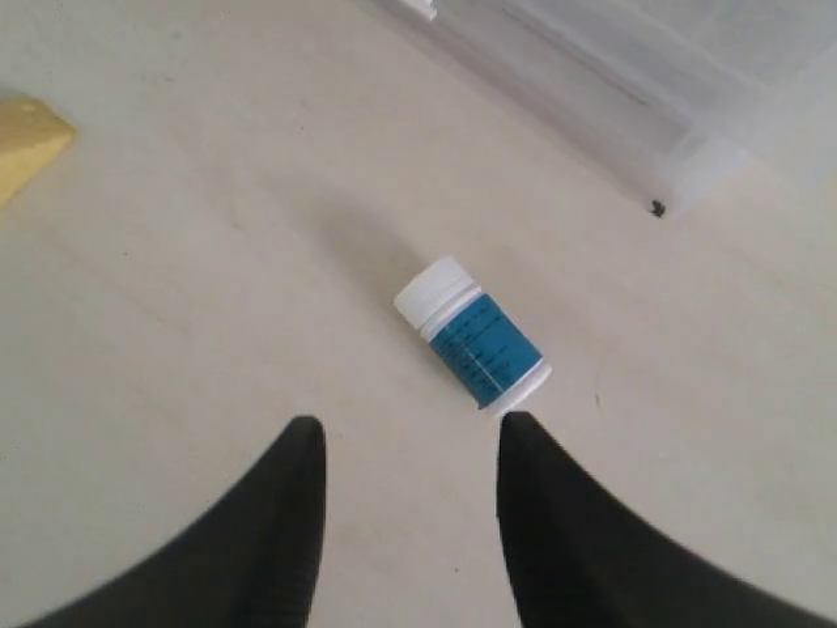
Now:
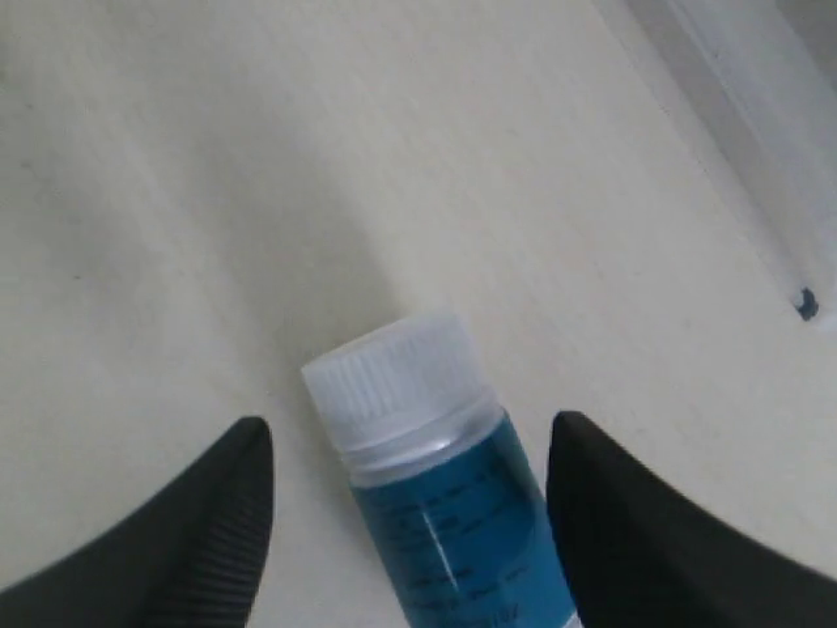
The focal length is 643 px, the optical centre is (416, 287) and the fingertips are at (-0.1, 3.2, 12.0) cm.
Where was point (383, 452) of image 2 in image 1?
[433, 319]
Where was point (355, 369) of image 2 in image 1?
[411, 288]
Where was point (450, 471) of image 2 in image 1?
[461, 315]
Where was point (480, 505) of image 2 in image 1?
[479, 326]
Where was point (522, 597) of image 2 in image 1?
[509, 357]
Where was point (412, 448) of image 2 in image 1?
[445, 313]
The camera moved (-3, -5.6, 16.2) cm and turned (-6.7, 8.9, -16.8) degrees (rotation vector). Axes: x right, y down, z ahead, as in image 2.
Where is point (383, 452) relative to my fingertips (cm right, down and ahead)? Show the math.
Same point in image 1: (433, 319)
Lens distortion: small
Corrected for the turn = (433, 319) rotated by (6.7, -8.9, 16.8) degrees = (335, 233)
Parallax in y = 233 - 452 = -219 px
Pixels from centre = 233 - 287 = -54 px
Depth = (focal length * move down - pixels from centre * move ahead) / parallax = (643 * (-5.6) - (-54) * 16.2) / (-219) = (-3600.8 - (-874.8)) / (-219) = -2726 / (-219) = 12.4 cm
Right of the camera = (x - centre x) * depth / focal length = (383 - 416) * 12.4 / 643 = -0.6 cm
Down from the camera = (y - centre y) * depth / focal length = (452 - 287) * 12.4 / 643 = 3.2 cm
Offset = (right, down, depth) - fingertips = (-0.6, 3.2, 12.4) - (-0.1, 3.2, 12.0) = (-0.5, 0.0, 0.4) cm
Between the fingers? yes
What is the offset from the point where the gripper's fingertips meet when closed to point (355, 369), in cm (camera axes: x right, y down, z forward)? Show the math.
Same point in image 1: (411, 288)
Lens distortion: small
Corrected for the turn = (411, 288) rotated by (6.7, -8.9, 16.8) degrees = (322, 197)
Parallax in y = 197 - 369 = -172 px
Pixels from centre = 197 - 287 = -90 px
Depth = (focal length * move down - pixels from centre * move ahead) / parallax = (643 * (-5.6) - (-90) * 16.2) / (-172) = (-3600.8 - (-1458)) / (-172) = -2142.8 / (-172) = 12.5 cm
Right of the camera = (x - centre x) * depth / focal length = (355 - 416) * 12.5 / 643 = -1.2 cm
Down from the camera = (y - centre y) * depth / focal length = (369 - 287) * 12.5 / 643 = 1.6 cm
Offset = (right, down, depth) - fingertips = (-1.2, 1.6, 12.5) - (-0.1, 3.2, 12.0) = (-1.1, -1.6, 0.5) cm
Between the fingers? maybe
